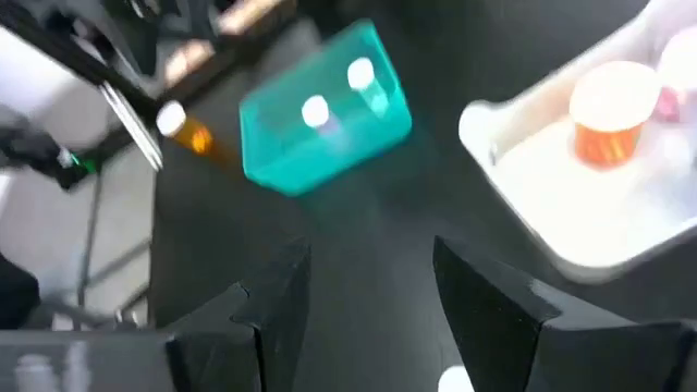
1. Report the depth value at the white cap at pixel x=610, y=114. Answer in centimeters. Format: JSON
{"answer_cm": 22.4}
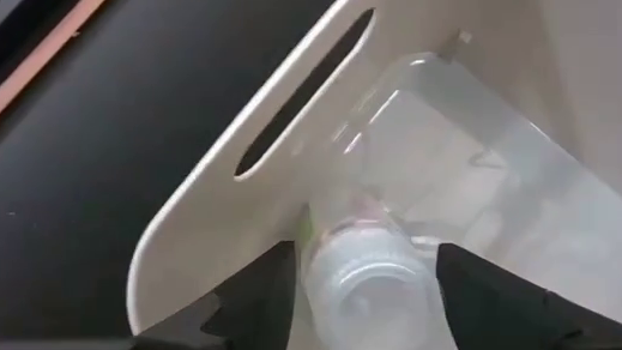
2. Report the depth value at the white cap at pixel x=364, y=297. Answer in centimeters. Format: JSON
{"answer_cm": 9.7}
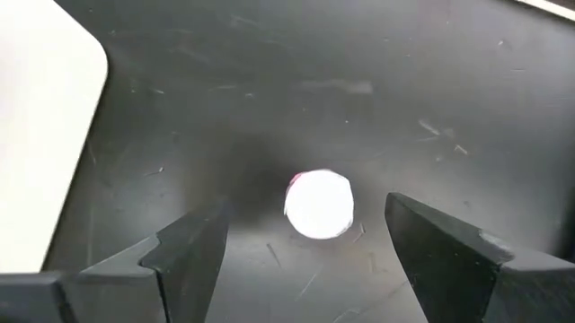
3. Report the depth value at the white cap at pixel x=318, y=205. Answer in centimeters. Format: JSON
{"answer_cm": 10.5}
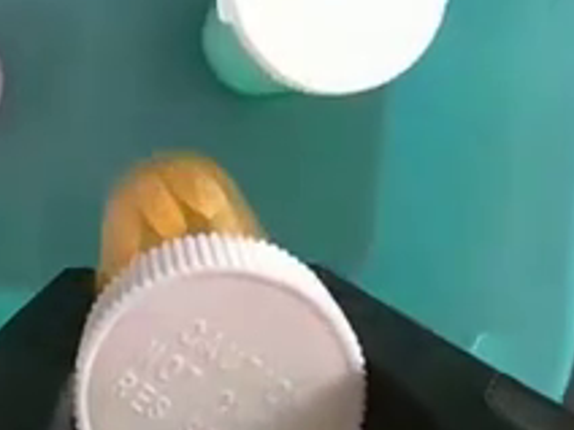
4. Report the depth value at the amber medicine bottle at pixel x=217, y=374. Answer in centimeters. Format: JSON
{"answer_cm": 7.4}
